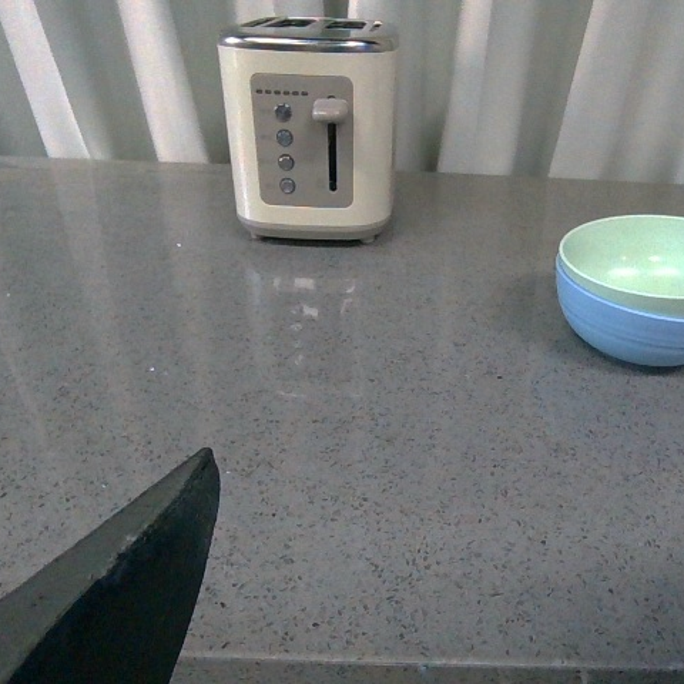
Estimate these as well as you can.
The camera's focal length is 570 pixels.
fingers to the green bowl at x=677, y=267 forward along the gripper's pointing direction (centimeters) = 33.0
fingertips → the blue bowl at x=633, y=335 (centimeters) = 29.3
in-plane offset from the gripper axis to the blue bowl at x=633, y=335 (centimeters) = right by 14.0; down by 10.1
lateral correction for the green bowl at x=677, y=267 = right
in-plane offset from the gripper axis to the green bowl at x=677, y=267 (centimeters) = right by 20.7; down by 9.2
